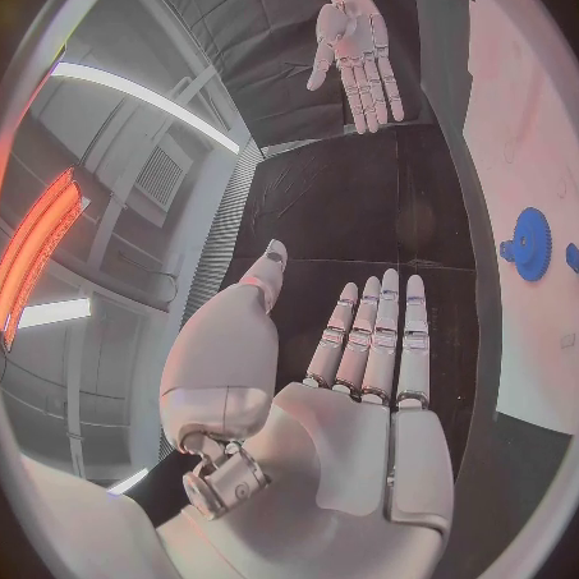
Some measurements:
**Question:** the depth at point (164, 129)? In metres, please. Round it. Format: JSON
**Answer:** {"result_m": 1.21}

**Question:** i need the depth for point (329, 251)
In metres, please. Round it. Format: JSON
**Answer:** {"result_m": 0.84}

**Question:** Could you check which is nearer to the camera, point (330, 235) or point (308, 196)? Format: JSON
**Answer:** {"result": "point (330, 235)"}

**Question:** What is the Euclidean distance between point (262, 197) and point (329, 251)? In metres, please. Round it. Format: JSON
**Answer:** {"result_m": 0.67}

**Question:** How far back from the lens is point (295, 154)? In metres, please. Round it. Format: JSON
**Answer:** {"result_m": 1.19}

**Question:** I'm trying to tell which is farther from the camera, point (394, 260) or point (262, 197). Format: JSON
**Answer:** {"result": "point (262, 197)"}

